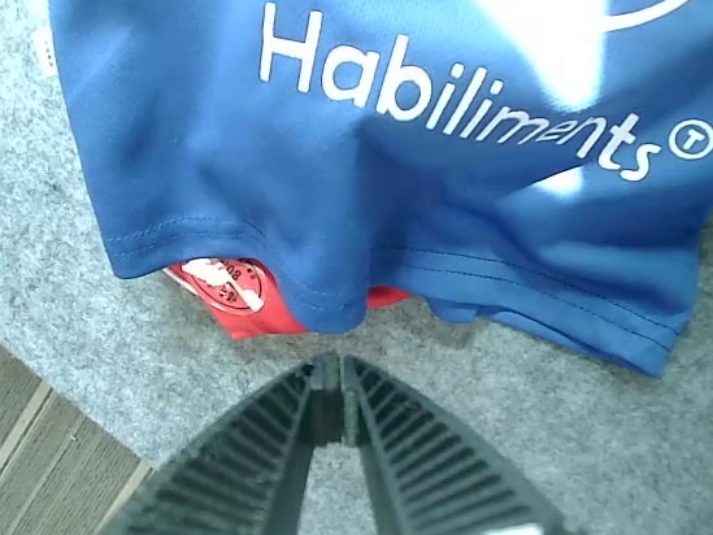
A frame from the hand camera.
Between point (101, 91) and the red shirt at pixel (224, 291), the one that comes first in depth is point (101, 91).
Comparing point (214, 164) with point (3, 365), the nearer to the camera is point (214, 164).
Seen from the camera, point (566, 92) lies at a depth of 159 mm.
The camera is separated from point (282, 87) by 156 mm.
